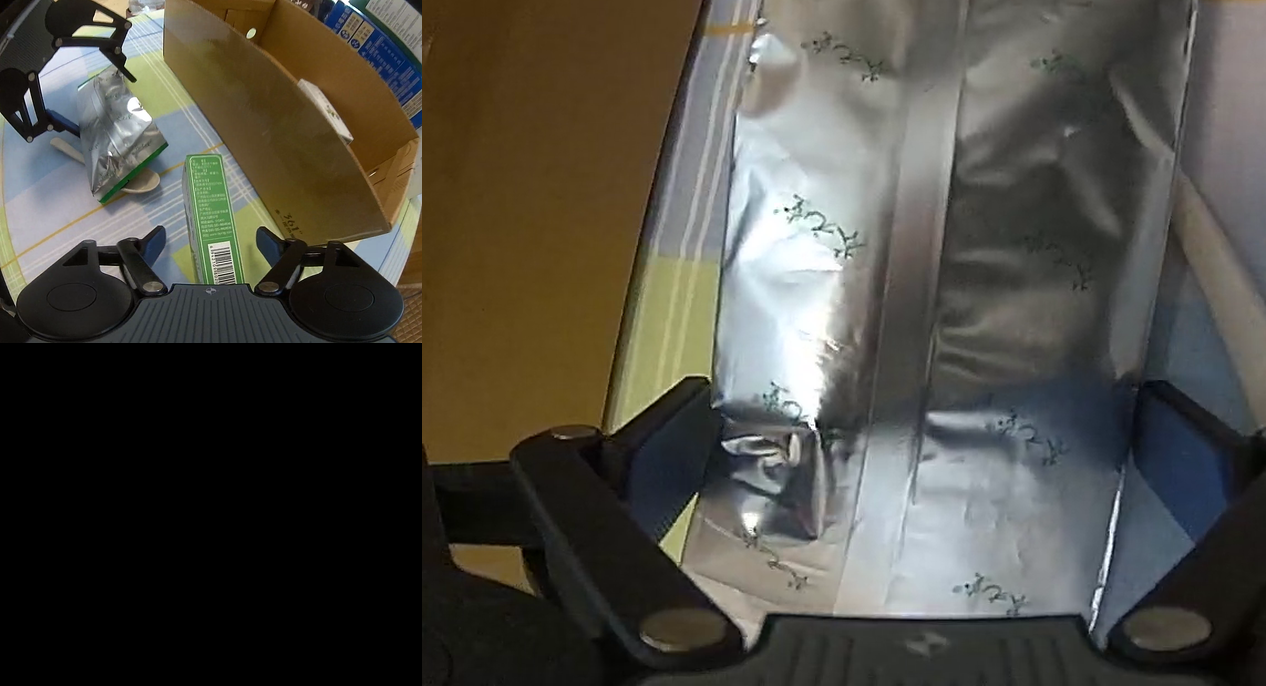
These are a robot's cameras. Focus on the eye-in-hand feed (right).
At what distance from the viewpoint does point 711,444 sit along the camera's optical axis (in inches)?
4.76

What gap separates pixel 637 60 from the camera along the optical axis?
193 millimetres

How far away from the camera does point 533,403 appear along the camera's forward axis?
191 mm

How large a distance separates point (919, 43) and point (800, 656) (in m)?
0.084

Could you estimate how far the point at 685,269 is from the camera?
0.216m

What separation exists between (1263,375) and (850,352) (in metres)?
0.072

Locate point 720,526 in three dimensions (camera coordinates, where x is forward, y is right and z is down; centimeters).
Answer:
(12.3, -1.9, 2.8)

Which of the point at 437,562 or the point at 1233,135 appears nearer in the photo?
the point at 437,562

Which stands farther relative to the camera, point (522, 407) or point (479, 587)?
point (522, 407)

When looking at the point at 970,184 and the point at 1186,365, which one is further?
the point at 1186,365

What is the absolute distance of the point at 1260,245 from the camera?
0.142 m

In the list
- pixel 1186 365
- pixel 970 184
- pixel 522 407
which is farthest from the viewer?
pixel 522 407

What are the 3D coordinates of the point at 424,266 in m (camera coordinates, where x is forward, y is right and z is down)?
(0.156, -0.087, -0.012)

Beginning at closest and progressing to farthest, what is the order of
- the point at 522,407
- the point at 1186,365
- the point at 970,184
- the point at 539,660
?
1. the point at 539,660
2. the point at 970,184
3. the point at 1186,365
4. the point at 522,407

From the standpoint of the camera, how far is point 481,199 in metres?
0.165

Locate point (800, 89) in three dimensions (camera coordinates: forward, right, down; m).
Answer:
(0.118, -0.007, -0.037)

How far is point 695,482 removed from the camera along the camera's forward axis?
0.391 ft

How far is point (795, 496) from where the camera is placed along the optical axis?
0.117m

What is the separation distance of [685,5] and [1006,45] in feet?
0.401

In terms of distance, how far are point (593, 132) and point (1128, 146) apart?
0.129 metres

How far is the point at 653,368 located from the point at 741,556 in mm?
104

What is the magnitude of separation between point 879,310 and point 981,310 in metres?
0.014

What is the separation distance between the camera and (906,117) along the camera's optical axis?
11.1cm
